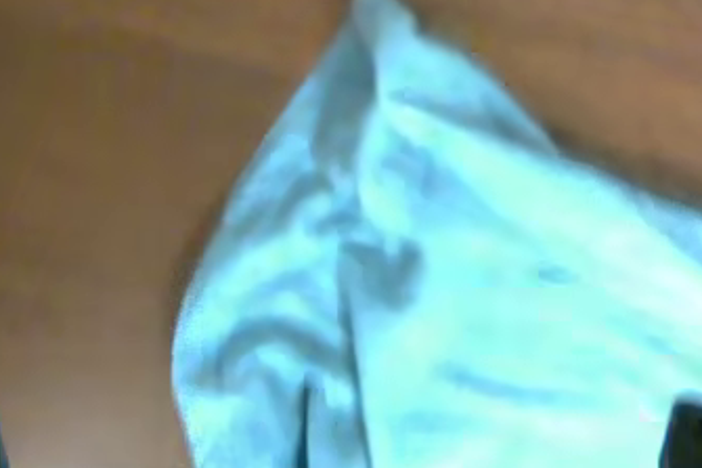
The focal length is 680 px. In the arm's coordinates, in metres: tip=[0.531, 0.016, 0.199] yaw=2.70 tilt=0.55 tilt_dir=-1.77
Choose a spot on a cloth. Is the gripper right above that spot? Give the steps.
Cloth: at (459, 311)
Where the gripper would land: (406, 312)
Gap right in the image ≈ 0.023 m
Gap up in the image ≈ 0.001 m
Image right, in the arm's axes = (cos(yaw), sin(yaw)) = (cos(2.70), sin(2.70)) = (-0.904, 0.427)
Image up, in the arm's axes = (-sin(yaw), cos(yaw)) = (-0.427, -0.904)
Move = gap right × image right + gap up × image up = 0.023 × (-0.904, 0.427) + 0.001 × (-0.427, -0.904) = (-0.021, 0.009) m
New position = tip + move = (0.531, 0.016) + (-0.021, 0.009) = (0.510, 0.025) m
Length of the move = √((-0.021)² + 0.009²) = 0.023 m
Lined up (within 0.02 m)? 0.023 ≥ 0.02, so no
